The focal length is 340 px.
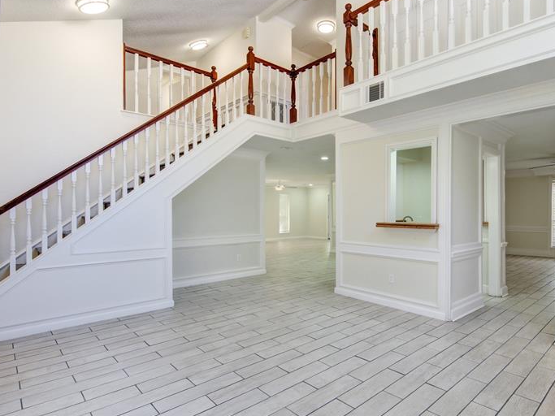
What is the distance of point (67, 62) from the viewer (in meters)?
4.95

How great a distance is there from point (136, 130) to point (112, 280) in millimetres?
1809

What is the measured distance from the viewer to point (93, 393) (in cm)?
241

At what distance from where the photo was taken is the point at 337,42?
5105 millimetres

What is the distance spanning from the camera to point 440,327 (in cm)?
352

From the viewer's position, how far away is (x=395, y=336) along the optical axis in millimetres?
3275

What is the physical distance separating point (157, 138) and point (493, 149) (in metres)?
4.56

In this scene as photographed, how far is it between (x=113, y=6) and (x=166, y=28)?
128cm

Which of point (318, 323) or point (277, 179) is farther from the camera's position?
point (277, 179)

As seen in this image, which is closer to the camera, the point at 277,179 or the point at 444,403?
the point at 444,403

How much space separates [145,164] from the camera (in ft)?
14.1

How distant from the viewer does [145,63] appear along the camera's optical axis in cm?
693

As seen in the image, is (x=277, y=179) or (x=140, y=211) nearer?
(x=140, y=211)

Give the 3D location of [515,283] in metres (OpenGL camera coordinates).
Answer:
(4.09, -1.30, -5.55)

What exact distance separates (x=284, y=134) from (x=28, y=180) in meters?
3.59

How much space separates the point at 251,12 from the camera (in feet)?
20.3

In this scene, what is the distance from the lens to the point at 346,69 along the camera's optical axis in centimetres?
416

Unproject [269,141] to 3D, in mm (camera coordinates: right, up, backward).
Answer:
(-117, 1119, -5786)

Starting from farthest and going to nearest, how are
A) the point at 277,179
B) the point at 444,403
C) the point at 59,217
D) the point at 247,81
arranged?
the point at 277,179 > the point at 247,81 > the point at 59,217 > the point at 444,403

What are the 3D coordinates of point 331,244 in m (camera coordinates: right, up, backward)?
(1.84, -1.22, -11.32)

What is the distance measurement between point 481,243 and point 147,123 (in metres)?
4.56

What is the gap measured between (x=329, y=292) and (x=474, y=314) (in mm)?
1951

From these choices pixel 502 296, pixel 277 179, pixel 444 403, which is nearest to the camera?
pixel 444 403
